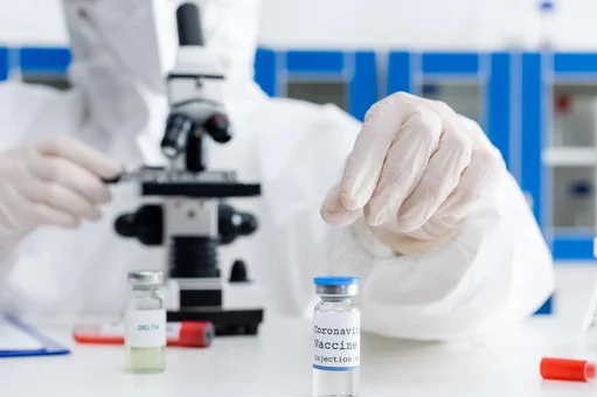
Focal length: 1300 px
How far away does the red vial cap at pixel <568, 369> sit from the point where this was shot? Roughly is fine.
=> Its depth is about 79 centimetres.
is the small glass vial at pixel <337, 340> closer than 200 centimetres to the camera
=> yes
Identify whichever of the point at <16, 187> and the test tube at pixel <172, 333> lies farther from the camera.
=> The point at <16, 187> is farther.
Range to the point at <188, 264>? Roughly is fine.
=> Its depth is about 96 centimetres.
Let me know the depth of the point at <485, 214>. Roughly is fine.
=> I'd say 90 centimetres.
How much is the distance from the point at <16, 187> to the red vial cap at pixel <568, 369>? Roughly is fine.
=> Straight line: 52 centimetres.
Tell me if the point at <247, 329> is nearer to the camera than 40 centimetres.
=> no
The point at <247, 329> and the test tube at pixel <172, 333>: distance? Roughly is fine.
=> They're about 8 centimetres apart.
